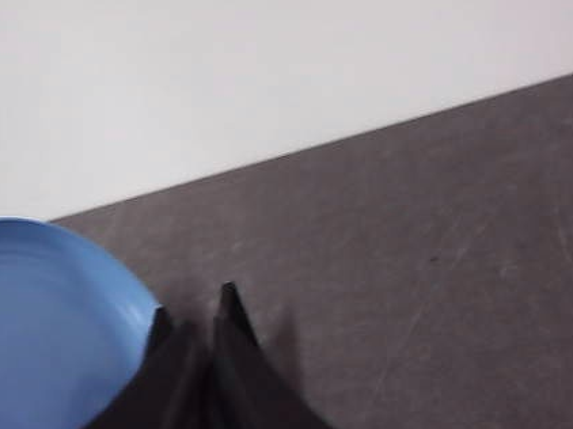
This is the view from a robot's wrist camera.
<question>What forward advance puts the fingertips level with the blue plate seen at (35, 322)? Answer in a sentence.</question>
<answer>Counting only the direction the gripper points, the blue plate is ahead of the jaw tips by 24.1 centimeters.</answer>
<question>Give the horizontal offset in the image from the fingertips to the blue plate. Answer in a sentence.</question>
<answer>I need to move sideways to line up with the blue plate, and the move is 11.0 centimeters to the left.</answer>
